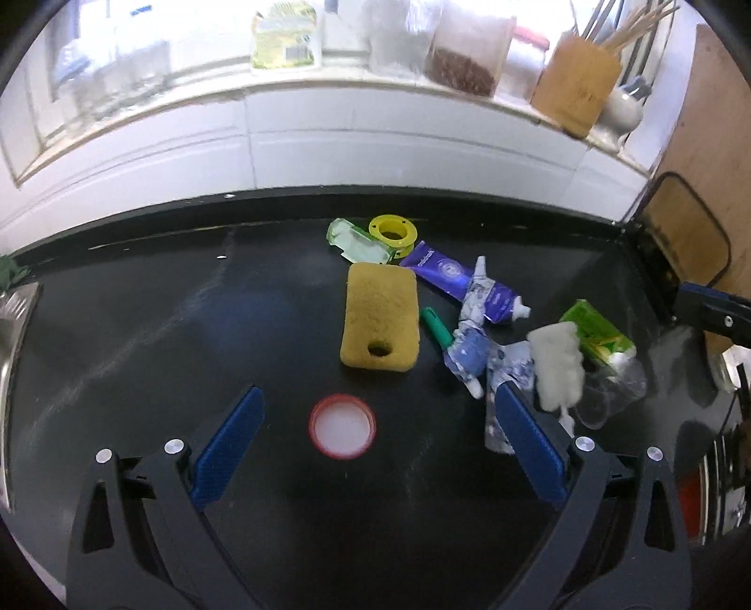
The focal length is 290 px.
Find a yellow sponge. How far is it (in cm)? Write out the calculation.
Location: (381, 331)
Opposite edges: (377, 369), (388, 265)
Apparent size = √((388 - 377)² + (369 - 265)²) = 105 px
Physical size ≈ 8.6 cm
Distance from the camera = focal length · physical size / apparent size = 290 · 8.6 / 105 = 23.8 cm
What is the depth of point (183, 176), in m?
0.261
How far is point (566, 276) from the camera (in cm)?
35.0
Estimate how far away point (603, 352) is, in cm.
27.2
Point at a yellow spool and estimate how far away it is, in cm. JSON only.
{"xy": [392, 225], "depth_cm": 33.2}
